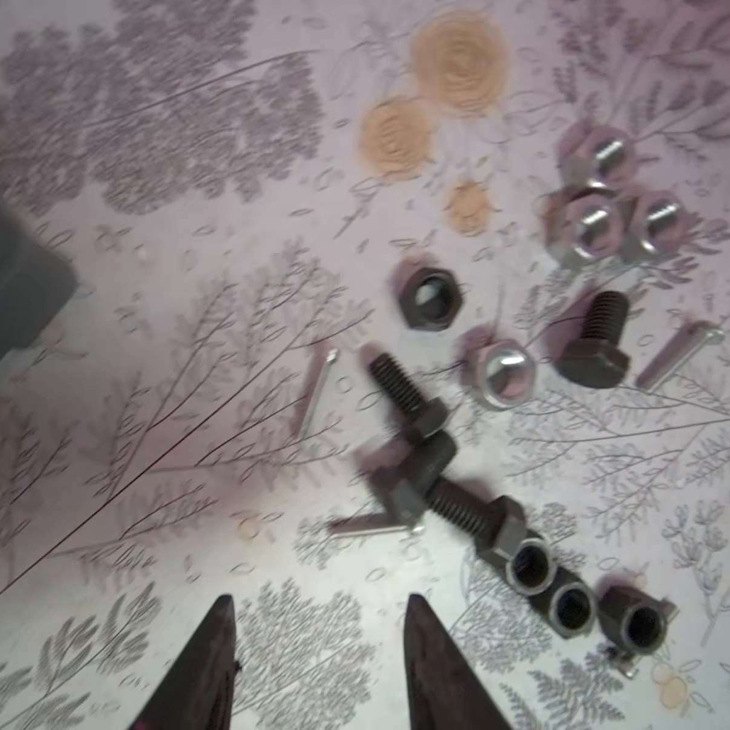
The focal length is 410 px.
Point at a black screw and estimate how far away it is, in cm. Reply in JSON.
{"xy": [592, 363], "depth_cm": 15.3}
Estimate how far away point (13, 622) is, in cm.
14.0
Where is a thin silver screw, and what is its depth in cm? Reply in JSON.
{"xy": [702, 333], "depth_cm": 17.3}
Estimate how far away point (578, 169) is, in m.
0.17
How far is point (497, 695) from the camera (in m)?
0.07
